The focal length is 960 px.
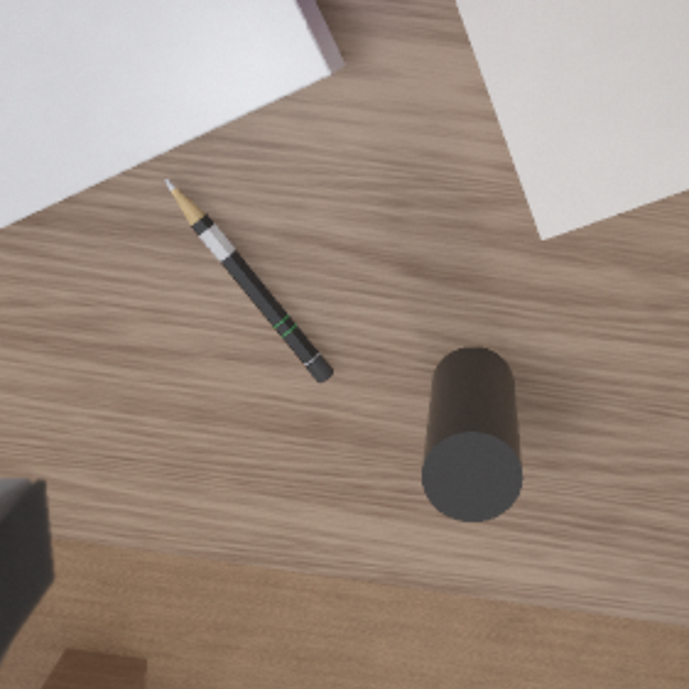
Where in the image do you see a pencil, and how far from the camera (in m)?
(253, 288), 0.414 m

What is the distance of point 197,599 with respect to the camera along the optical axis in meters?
1.64

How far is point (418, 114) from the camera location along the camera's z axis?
0.39 m

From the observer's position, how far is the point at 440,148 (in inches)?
15.34

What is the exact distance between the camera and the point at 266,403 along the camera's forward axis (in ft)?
1.45

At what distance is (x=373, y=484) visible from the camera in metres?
0.45

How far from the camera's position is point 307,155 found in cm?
39.8

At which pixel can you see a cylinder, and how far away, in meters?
(472, 437), 0.344 meters

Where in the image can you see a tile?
(628, 60)

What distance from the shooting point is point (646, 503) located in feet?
1.43

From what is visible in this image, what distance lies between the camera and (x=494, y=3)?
14.09 inches
